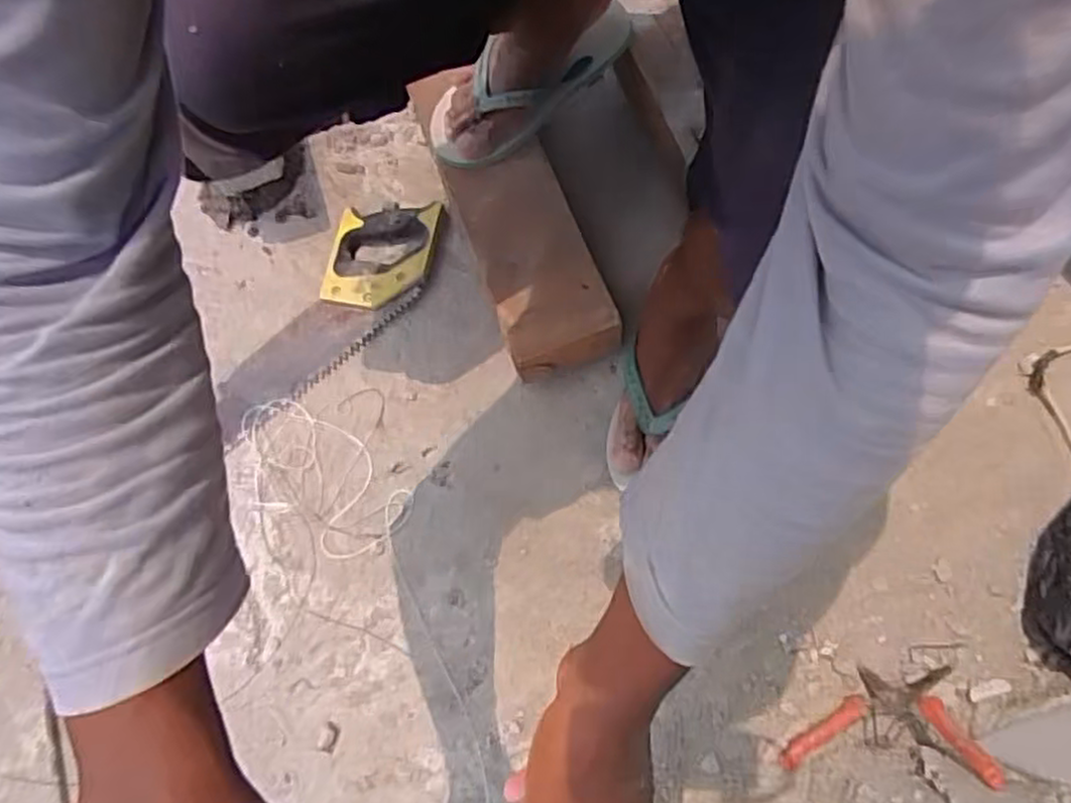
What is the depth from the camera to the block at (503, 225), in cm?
82.3
